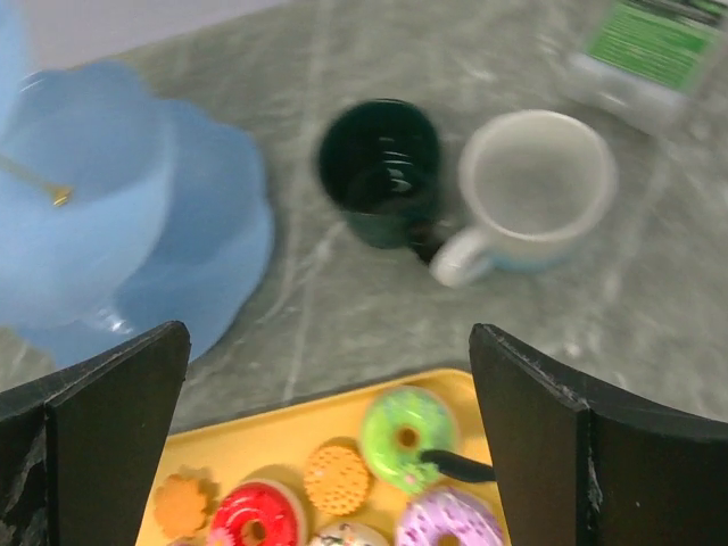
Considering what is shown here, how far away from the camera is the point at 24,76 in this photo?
0.24m

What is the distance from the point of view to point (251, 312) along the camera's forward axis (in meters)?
0.41

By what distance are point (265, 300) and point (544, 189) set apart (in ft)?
0.77

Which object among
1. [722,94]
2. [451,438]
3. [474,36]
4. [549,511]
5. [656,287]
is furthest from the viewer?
[474,36]

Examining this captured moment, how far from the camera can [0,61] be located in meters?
0.25

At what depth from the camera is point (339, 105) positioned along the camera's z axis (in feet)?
1.48

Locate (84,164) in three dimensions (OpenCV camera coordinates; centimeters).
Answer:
(-20.6, -8.0, 35.4)

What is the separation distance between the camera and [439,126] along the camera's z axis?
1.402 ft

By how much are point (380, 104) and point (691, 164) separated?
243 millimetres

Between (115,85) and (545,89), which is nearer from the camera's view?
(115,85)

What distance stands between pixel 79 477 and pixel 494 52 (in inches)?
17.76

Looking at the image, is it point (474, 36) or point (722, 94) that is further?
point (474, 36)

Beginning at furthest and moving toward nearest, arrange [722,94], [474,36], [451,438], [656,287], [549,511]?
[474,36], [722,94], [656,287], [451,438], [549,511]

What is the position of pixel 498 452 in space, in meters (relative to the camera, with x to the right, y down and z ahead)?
(0.033, 0.044, 0.121)

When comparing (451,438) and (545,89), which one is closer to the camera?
(451,438)

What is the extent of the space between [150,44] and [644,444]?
58.5cm

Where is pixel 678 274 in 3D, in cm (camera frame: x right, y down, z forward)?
(22.7, 0.1, 36.1)

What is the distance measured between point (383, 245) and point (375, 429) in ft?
0.46

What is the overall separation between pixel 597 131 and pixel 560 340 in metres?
0.17

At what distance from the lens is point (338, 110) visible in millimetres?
450

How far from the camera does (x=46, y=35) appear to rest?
48.9cm

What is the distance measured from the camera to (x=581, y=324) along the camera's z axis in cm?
36.4

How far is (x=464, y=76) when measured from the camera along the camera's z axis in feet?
1.43
